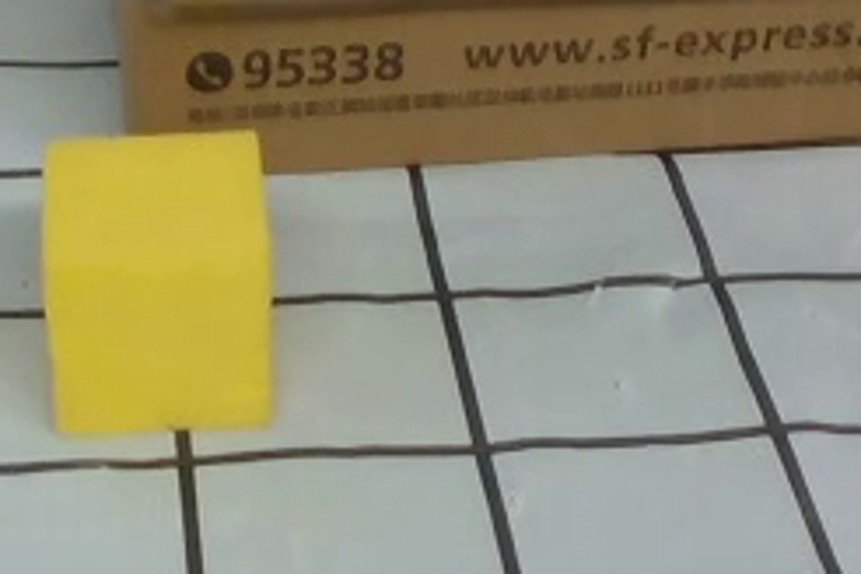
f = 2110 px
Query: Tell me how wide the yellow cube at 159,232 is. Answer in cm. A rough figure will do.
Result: 3 cm.
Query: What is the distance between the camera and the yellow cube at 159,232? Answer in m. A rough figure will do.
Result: 0.33 m.
